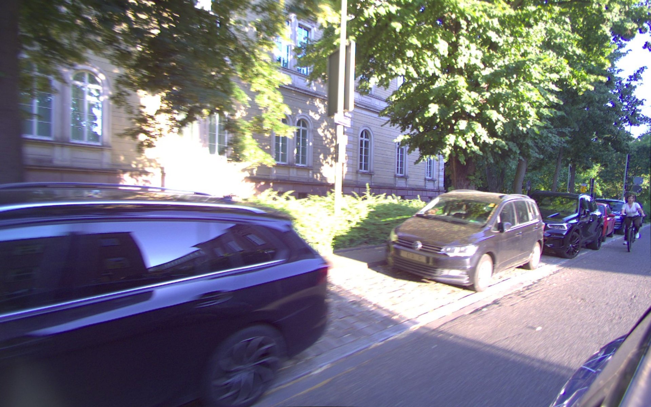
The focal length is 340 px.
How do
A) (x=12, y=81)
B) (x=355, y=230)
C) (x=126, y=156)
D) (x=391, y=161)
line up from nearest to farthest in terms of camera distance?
(x=12, y=81) < (x=355, y=230) < (x=126, y=156) < (x=391, y=161)

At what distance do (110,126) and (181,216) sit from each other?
652 inches

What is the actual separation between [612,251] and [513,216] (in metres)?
6.41

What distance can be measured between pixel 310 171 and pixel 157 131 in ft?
48.2

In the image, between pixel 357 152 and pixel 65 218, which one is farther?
pixel 357 152

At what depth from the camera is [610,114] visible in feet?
61.4

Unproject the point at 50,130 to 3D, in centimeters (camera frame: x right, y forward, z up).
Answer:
(-1157, 1441, 283)

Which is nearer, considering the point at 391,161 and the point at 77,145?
the point at 77,145

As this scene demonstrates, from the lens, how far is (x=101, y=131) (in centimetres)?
1566

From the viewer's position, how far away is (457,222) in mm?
6070

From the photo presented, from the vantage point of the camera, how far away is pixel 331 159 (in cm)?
2549

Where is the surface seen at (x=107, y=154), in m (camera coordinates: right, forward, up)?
(-9.94, 15.64, 2.01)

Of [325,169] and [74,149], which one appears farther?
[325,169]

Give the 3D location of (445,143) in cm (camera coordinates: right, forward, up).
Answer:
(454, 1233, 197)

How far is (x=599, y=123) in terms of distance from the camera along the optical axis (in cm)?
2105

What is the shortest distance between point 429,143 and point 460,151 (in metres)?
1.20

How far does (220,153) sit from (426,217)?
4496mm

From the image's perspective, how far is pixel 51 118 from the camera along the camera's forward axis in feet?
47.2

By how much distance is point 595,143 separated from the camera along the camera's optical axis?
22.9 metres

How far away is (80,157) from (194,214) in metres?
16.2

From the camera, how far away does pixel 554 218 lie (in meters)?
9.06

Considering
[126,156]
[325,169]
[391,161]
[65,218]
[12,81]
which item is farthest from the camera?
[391,161]

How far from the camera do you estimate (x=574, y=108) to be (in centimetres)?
1908
